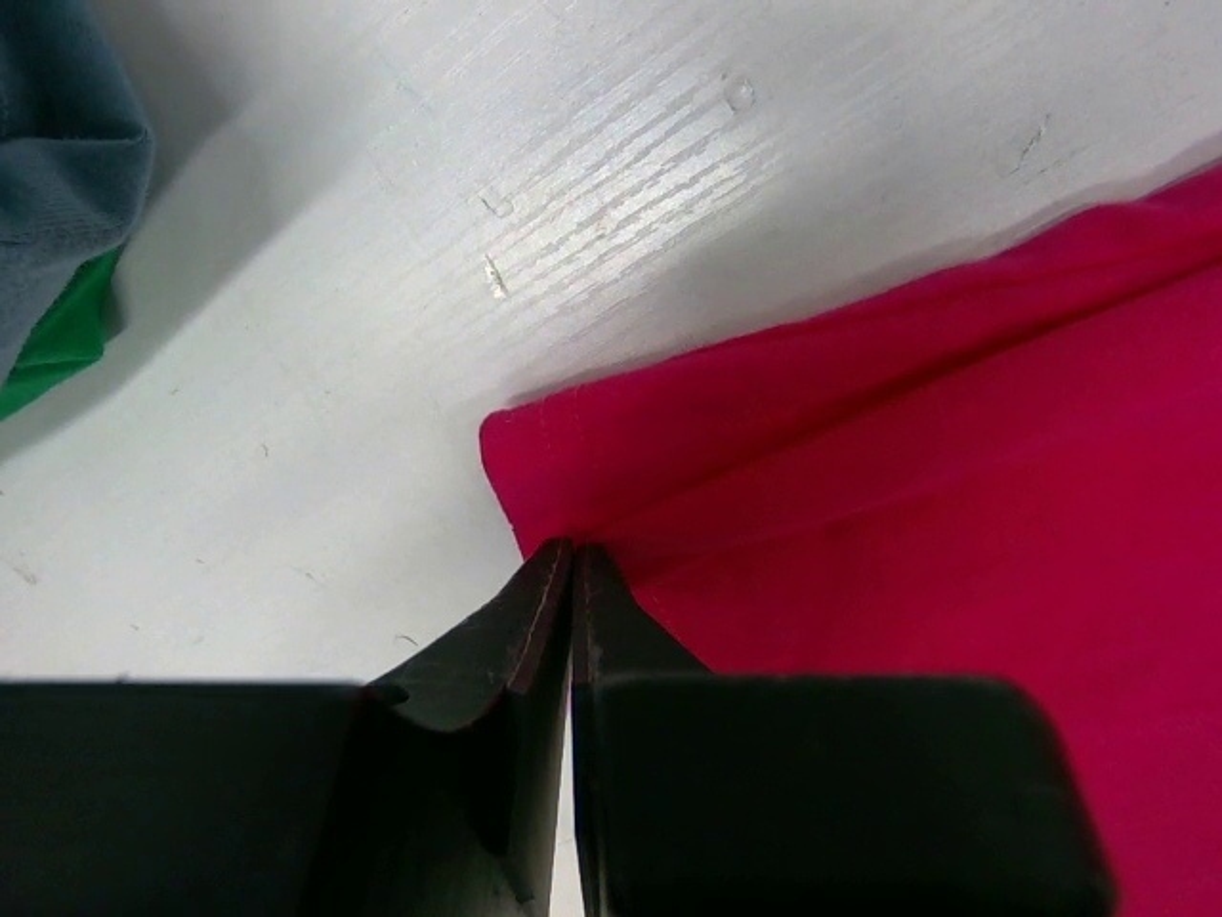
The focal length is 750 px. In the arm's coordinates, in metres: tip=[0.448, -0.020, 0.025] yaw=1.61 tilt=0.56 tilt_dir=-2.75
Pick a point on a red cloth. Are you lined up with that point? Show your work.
Red cloth: at (957, 472)
Going straight down, the gripper lands at: (579, 546)
Error right in the picture ≈ 0.070 m
Error up in the picture ≈ 0.021 m
Picture right, in the arm's axes = (cos(yaw), sin(yaw)) = (cos(1.61), sin(1.61)) = (-0.039, 0.999)
Picture up, in the arm's axes = (-sin(yaw), cos(yaw)) = (-0.999, -0.039)
Move = error right · picture right + error up · picture up = 0.070 · (-0.039, 0.999) + 0.021 · (-0.999, -0.039) = (-0.024, 0.069) m
Target = tip + move = (0.448, -0.020) + (-0.024, 0.069) = (0.424, 0.049) m
Distance to move = √((-0.024)² + 0.069²) = 0.073 m
Lined up (within 0.02 m)? 0.073 ≥ 0.02, so no
